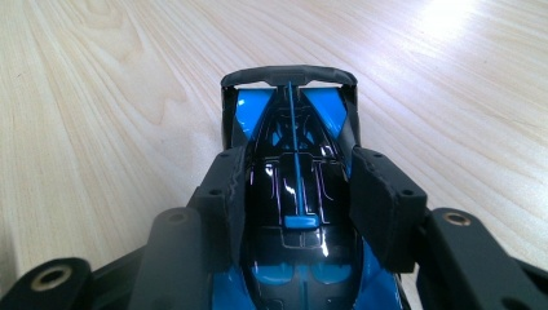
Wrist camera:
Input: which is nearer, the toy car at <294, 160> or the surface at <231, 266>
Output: surface at <231, 266>
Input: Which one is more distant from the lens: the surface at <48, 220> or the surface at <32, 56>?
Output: surface at <32, 56>
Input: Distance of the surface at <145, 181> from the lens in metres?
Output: 0.145
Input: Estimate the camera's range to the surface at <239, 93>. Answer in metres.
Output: 0.134
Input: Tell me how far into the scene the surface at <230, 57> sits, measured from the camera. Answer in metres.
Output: 0.212
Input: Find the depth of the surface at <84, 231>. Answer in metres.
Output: 0.128
